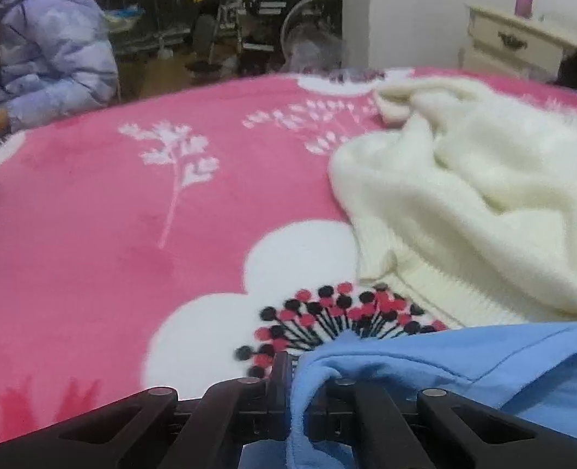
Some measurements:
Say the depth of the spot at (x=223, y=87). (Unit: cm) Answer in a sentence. From the viewpoint of this photo, the spot at (x=223, y=87) is 54.3cm away.
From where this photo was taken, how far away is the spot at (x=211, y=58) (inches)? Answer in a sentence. The spot at (x=211, y=58) sits 76.9in from the camera.
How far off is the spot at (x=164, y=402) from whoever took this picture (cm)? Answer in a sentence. The spot at (x=164, y=402) appears at a camera distance of 8.5cm.
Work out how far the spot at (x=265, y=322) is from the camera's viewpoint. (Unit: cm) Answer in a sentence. The camera sees the spot at (x=265, y=322) at a depth of 23.8cm.
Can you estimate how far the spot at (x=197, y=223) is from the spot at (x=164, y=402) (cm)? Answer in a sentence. The actual distance between the spot at (x=164, y=402) and the spot at (x=197, y=223) is close to 23.8cm.
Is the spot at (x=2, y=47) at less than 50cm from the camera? no
